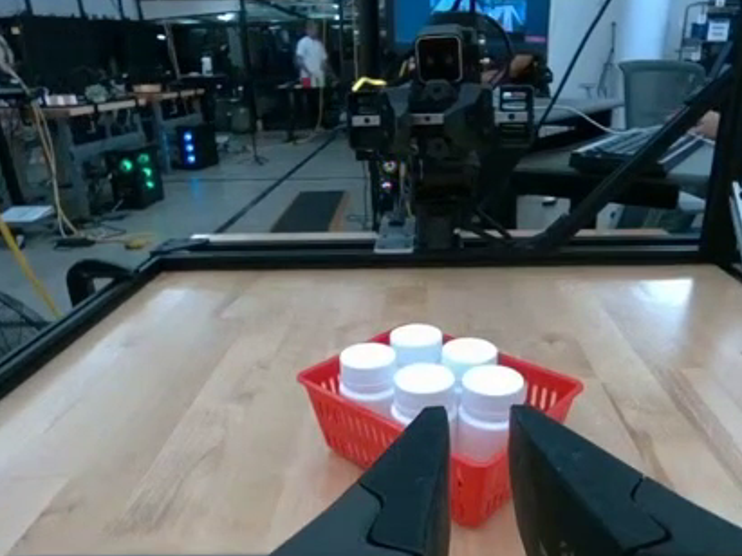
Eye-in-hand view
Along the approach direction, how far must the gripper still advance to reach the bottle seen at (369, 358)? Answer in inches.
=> 9.7 in
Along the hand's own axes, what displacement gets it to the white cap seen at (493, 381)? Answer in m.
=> right: 0.032 m; down: 0.093 m; forward: 0.212 m
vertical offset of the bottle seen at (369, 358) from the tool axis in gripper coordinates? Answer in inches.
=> down: 3.7 in
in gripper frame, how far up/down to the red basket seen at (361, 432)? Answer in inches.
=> down: 5.0 in
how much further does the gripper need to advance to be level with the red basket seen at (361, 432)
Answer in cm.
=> 21.3 cm
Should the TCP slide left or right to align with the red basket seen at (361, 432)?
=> left
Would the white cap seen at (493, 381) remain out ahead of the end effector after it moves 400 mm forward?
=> nope
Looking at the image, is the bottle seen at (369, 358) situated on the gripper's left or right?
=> left
